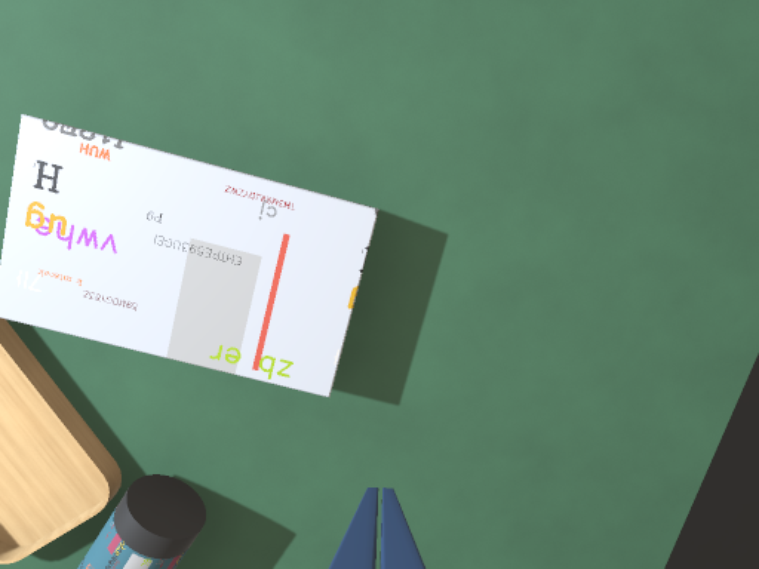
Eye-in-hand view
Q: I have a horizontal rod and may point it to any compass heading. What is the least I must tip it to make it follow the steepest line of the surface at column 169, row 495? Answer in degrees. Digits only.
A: 90
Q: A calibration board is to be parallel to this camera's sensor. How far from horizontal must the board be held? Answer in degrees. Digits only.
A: 10
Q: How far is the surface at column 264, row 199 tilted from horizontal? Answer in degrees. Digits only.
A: 0
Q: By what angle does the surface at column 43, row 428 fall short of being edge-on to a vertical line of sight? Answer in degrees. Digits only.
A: 90
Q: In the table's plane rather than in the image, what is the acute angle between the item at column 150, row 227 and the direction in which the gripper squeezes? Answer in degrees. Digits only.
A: 13
